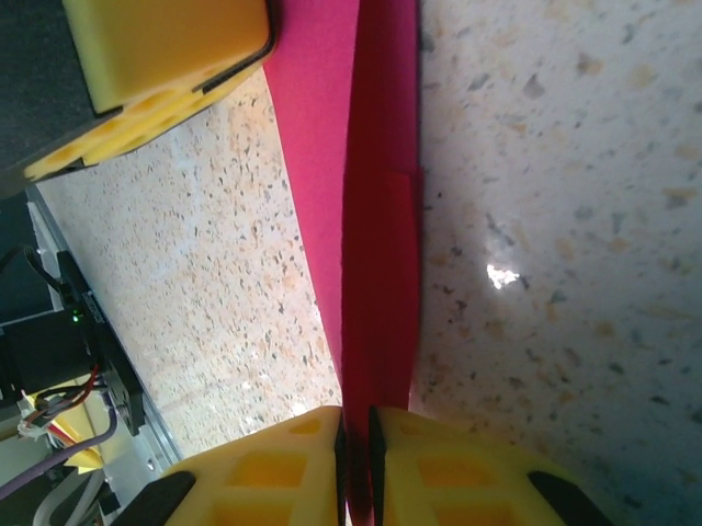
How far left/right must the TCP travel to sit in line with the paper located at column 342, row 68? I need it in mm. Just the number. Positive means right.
-3
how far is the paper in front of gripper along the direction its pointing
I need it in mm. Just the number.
23
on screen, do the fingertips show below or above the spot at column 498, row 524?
above
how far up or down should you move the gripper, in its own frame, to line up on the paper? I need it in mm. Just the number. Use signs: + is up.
+70
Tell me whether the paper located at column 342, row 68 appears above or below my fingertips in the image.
above
